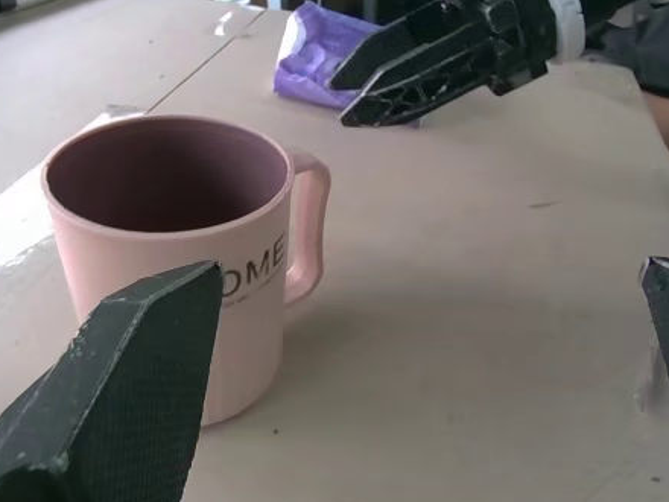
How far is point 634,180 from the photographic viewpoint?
427 millimetres

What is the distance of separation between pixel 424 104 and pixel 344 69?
59 millimetres

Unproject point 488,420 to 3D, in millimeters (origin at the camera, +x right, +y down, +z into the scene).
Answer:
(66, 72, 250)

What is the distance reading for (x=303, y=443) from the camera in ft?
0.775

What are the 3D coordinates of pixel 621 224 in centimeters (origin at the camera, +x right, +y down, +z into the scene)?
(18.8, -1.7, 37.8)

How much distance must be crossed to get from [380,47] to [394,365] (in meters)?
0.157

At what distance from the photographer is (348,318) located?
0.292m

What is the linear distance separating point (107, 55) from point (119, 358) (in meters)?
0.540

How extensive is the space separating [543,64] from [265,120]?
255 mm

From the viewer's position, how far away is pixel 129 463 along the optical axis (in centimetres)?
6.9

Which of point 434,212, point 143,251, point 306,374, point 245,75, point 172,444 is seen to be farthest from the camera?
point 245,75

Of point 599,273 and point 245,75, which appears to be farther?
point 245,75

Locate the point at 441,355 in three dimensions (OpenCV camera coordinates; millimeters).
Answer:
(50, 49, 277)

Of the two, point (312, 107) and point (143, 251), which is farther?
point (312, 107)

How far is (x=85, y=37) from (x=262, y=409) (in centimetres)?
46.6

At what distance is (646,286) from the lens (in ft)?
0.315

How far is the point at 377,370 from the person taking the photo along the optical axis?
0.880 ft

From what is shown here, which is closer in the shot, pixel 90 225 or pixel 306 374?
pixel 90 225

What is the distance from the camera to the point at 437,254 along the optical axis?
33.8 centimetres

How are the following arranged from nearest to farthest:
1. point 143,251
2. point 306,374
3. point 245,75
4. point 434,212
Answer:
point 143,251, point 306,374, point 434,212, point 245,75

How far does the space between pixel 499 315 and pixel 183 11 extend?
521 millimetres

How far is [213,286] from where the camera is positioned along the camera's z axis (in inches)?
3.84

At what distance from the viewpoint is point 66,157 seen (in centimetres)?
21.8
